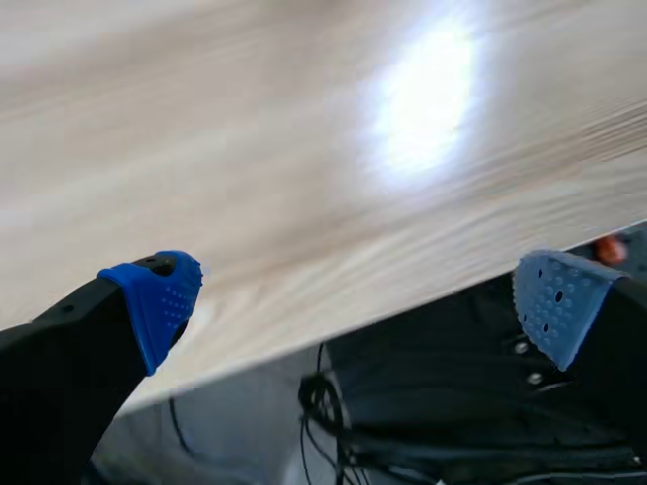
Input: How far from the camera would you say the bench @ (254, 121) is? [metres] No need to be exact.
Output: 0.21 m
Input: how far the bench @ (254, 121) from pixel (143, 308)
[metres] No need to be exact.
Output: 0.15 m
Input: Give an estimate of the distance between pixel (305, 204) and pixel (624, 360). [metres] No need to be exact.
Output: 0.15 m
Input: What's the depth to pixel (532, 448)? [metres] No need to be exact.
Output: 0.35 m
Input: Depth of pixel (305, 204) from the viewer? [metres] No need to be exact.
Output: 0.20 m
Input: How far off is pixel (527, 445) from whoever took this picture? [metres] No need to be exact.
Output: 0.35 m
Input: Need depth of pixel (467, 150) from the camera. [metres] No need to be exact.
Output: 0.20 m
